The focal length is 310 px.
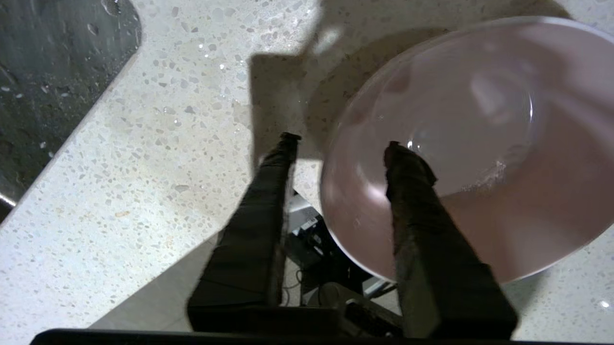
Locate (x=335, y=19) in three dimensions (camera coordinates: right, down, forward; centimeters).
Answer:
(1.5, -8.3, 16.6)

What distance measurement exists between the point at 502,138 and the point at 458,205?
0.146 ft

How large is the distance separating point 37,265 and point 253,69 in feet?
0.851

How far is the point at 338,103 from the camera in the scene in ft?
0.615

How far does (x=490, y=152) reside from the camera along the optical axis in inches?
6.89

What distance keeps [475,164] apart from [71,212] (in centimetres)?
28.0

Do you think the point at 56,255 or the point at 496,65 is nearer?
the point at 496,65

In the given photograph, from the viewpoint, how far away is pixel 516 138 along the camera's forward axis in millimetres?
167

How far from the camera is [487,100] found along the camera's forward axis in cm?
16.1

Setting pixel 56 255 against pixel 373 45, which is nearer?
pixel 373 45

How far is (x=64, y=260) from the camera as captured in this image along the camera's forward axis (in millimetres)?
265

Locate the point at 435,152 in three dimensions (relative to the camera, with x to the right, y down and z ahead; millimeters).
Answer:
(73, -14, 180)

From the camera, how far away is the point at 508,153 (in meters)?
0.172

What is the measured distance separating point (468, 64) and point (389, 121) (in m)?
0.047

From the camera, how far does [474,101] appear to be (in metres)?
0.164

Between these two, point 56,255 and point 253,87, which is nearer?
point 253,87

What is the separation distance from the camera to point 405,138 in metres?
0.181

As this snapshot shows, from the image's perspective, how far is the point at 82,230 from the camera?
245 millimetres

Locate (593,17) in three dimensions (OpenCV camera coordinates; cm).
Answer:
(14.1, -8.0, 15.6)

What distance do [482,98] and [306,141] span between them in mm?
100

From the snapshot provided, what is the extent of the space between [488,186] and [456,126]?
0.041 meters
